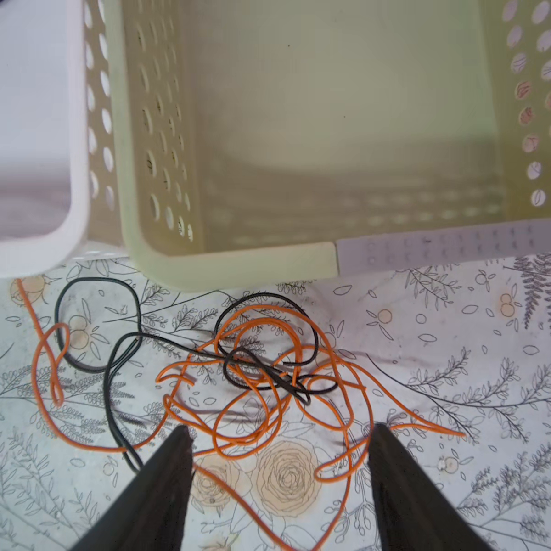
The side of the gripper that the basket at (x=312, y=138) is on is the right.
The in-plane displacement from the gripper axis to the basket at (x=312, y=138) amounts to 2.1 centimetres right and 6.9 centimetres up.
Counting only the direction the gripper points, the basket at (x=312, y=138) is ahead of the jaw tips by 13.6 centimetres.
